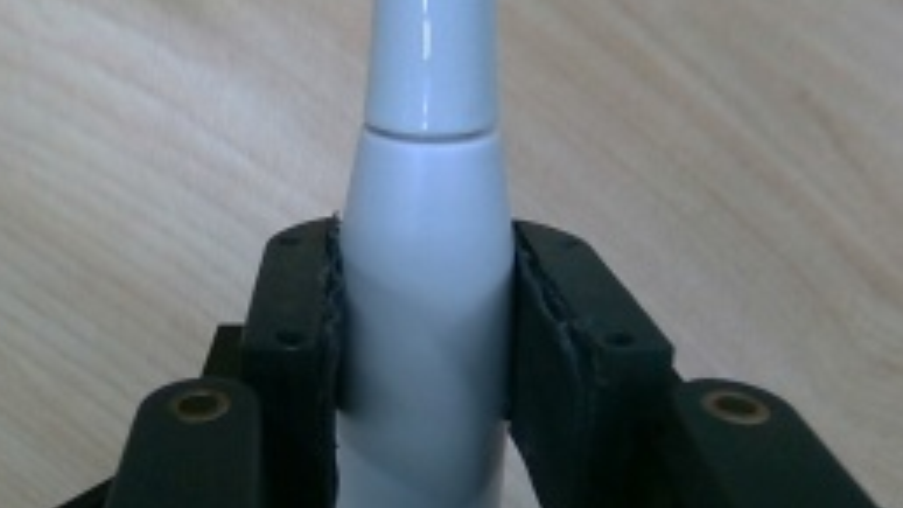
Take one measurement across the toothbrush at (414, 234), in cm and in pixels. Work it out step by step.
Real span: about 2.0 cm
Edge pixels: (341, 233), (509, 236)
Apparent span = sqrt((509 - 341)^2 + (236 - 233)^2) = 168 px
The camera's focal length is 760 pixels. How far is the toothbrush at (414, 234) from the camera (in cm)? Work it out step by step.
Distance = focal length * real span / apparent span = 760 * 2.0 / 168 = 9.0 cm
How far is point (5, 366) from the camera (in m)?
0.186
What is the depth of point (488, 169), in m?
0.086
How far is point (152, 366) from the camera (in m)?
0.186
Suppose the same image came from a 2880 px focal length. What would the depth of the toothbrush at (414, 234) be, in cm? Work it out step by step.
Distance = focal length * real span / apparent span = 2880 * 2.0 / 168 = 34.3 cm
